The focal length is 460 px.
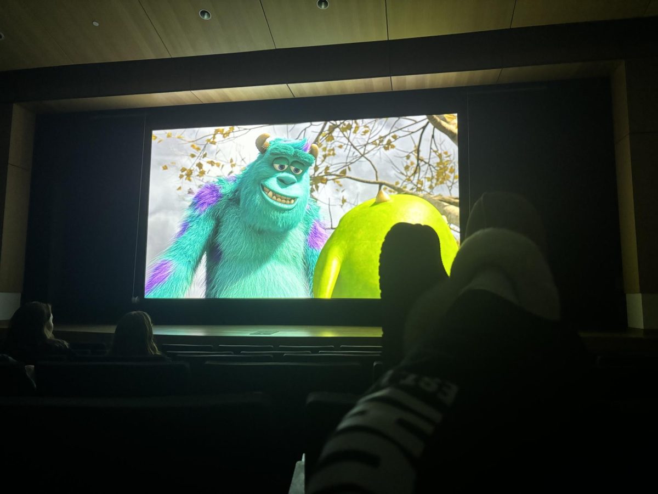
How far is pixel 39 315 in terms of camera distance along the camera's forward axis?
93.8 inches

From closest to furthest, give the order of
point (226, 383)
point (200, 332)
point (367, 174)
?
point (226, 383) < point (200, 332) < point (367, 174)

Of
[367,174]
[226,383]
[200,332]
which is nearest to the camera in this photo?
[226,383]

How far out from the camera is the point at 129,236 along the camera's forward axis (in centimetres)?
512

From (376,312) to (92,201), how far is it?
3476 mm

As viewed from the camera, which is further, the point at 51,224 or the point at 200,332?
the point at 51,224

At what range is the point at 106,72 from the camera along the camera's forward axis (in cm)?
494

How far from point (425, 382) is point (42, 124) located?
20.8 ft

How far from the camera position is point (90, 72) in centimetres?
497

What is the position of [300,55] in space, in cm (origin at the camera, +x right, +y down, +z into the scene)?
(-29, -194, 464)

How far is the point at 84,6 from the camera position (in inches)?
162

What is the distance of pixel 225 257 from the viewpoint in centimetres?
482

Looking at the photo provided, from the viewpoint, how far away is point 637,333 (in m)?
3.72

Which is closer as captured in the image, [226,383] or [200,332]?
[226,383]

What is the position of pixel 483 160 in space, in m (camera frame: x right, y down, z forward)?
(1.54, -0.87, 4.54)

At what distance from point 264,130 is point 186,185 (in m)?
1.05

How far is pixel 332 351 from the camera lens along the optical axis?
260 cm

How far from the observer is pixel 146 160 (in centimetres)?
525

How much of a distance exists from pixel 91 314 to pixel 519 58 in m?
5.15

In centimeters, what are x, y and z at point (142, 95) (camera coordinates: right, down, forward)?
(-201, -163, 491)

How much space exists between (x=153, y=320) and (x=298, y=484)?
153 inches

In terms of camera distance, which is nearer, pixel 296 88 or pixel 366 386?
pixel 366 386

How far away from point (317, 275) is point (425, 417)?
4.38m
